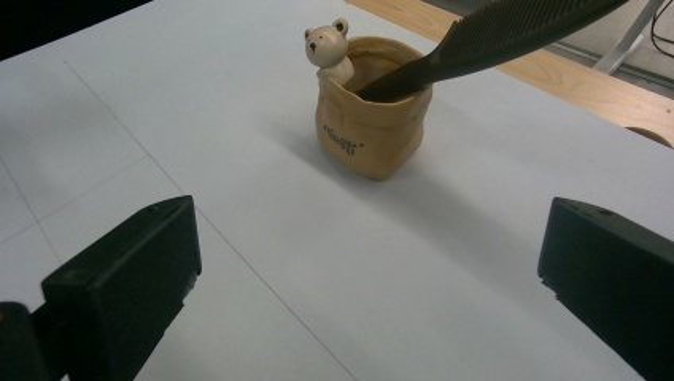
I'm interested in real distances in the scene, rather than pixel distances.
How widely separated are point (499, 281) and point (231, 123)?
251 mm

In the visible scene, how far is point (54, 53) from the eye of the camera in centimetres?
38.6

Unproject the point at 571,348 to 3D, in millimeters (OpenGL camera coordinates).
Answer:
(135, -91, -197)

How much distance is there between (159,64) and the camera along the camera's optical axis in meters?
0.369

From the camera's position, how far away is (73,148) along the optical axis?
0.989 ft

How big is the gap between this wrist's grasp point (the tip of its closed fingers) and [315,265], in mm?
129

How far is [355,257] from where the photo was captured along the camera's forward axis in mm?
234

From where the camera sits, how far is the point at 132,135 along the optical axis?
12.16 inches

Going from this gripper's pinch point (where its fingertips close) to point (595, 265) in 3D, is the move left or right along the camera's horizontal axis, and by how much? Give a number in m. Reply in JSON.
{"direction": "right", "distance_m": 0.048}

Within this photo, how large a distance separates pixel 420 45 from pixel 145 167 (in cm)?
29.9

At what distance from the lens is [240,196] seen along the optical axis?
0.266 metres

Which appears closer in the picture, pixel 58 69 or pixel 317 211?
pixel 317 211

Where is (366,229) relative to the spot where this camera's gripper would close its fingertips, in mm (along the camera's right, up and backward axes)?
(12, -21, -134)

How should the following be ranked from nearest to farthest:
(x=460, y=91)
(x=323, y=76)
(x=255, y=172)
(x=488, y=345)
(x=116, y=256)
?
(x=116, y=256)
(x=488, y=345)
(x=323, y=76)
(x=255, y=172)
(x=460, y=91)

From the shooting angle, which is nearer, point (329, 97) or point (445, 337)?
point (445, 337)

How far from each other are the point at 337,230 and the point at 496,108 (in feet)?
0.620

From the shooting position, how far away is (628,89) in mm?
353

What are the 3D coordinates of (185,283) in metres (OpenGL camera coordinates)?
(-0.036, -0.023, -0.083)

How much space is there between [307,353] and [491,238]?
14.4 centimetres

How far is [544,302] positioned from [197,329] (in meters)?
0.214

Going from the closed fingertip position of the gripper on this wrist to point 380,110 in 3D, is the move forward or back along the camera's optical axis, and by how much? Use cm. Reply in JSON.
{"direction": "forward", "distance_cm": 9.8}

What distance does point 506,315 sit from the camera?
0.208 metres

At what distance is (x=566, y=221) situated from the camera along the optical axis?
0.082 metres

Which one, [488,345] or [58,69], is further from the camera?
[58,69]

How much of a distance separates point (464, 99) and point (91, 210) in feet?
1.079

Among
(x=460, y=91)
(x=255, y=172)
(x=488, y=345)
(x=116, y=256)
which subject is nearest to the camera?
(x=116, y=256)

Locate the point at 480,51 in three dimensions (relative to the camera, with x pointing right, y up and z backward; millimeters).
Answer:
(68, 65, -162)
